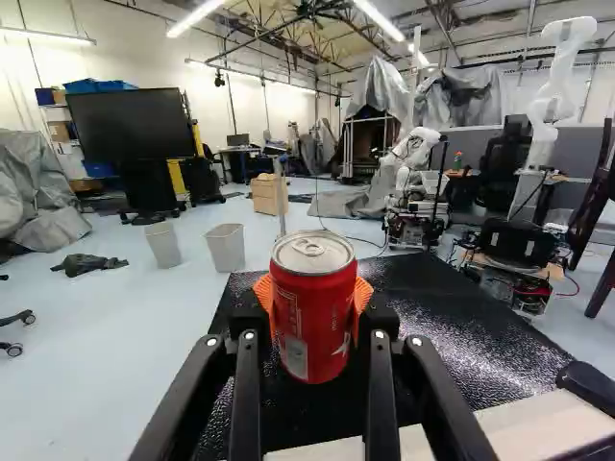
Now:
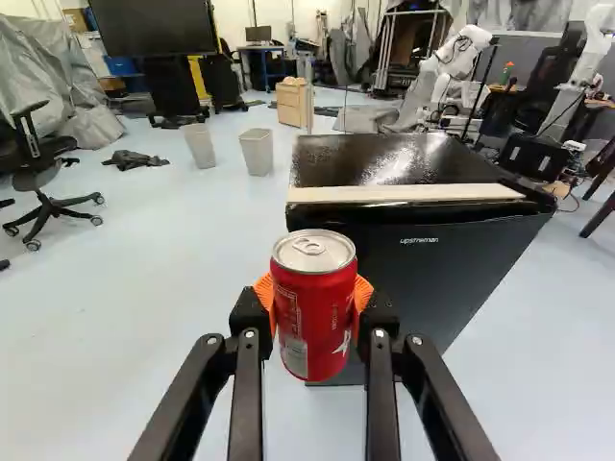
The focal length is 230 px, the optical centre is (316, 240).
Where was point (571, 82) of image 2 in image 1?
[529, 167]
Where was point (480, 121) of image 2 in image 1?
[446, 204]
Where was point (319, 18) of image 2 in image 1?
[290, 127]
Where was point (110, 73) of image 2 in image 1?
[87, 175]
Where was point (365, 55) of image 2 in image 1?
[332, 151]
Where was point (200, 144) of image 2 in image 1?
[162, 244]
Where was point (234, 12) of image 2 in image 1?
[217, 125]
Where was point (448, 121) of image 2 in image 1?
[416, 206]
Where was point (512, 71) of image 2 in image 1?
[462, 159]
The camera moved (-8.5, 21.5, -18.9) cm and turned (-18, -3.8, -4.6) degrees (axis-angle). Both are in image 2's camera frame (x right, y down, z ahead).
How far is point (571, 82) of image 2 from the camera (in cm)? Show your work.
In image 1: (529, 167)
Lens distortion: too large to triangulate
Estimated depth ≈ 128.7 cm
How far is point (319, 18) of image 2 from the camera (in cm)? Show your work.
In image 1: (290, 127)
Lens distortion: small
With the camera's turn undone = (290, 127) rotated by (18, 3.8, 4.6) degrees = (316, 16)
Shift in x = 316 − 319 = -3 px, too small to triangulate
Estimated depth ≈ 668.6 cm
